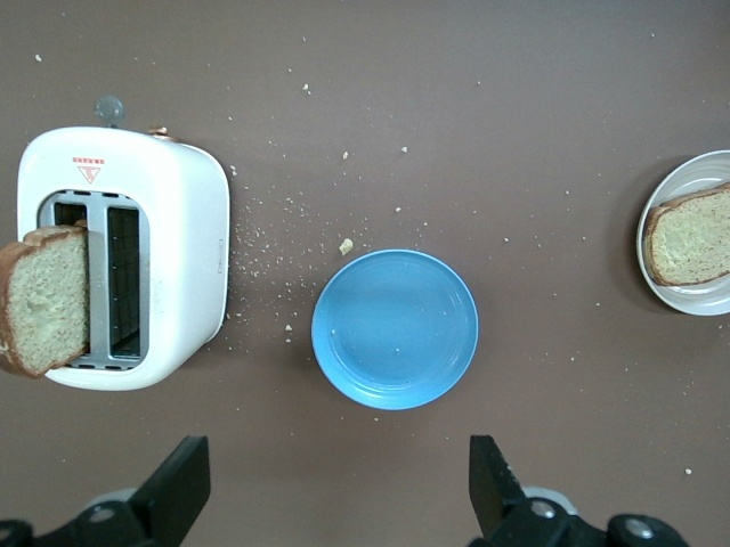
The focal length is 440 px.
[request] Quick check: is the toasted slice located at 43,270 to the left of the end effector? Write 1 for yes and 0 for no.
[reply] 1
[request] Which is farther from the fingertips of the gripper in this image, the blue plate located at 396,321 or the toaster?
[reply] blue plate
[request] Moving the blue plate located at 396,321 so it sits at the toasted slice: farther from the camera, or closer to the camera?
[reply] closer
